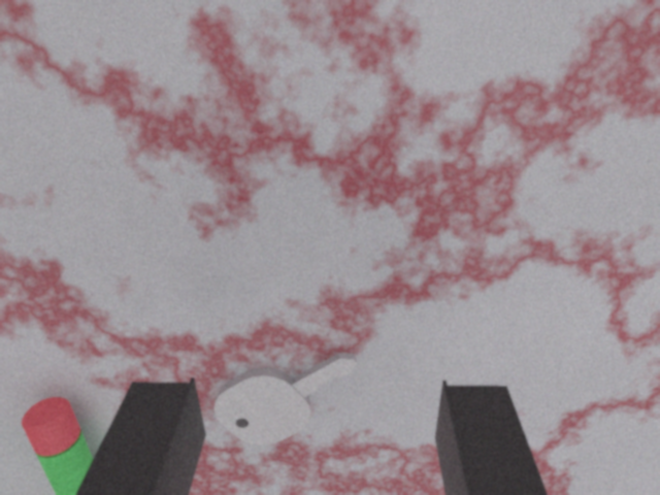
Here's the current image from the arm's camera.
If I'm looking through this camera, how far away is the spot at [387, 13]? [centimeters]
Roughly 9.8 centimeters
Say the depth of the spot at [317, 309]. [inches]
Roughly 5.2 inches
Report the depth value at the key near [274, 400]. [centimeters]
Roughly 14.3 centimeters
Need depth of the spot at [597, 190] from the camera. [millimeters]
Roughly 118 millimeters
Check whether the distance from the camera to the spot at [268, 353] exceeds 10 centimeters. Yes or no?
Yes
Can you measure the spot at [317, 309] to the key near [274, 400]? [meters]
Roughly 0.032 meters
